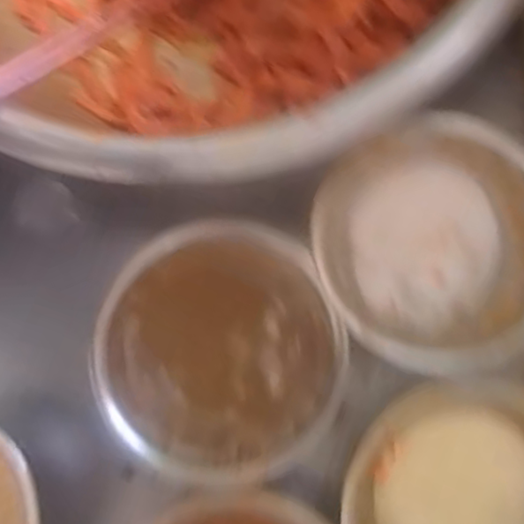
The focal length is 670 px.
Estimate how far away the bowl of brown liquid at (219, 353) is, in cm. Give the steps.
Edge pixels: (219, 219), (219, 487)
Actual size ≈ 20.9 cm
Apparent size = 487 − 219 = 268 px
Depth = focal length × actual size ÷ apparent size = 670 × 20.9 ÷ 268 = 52.2 cm
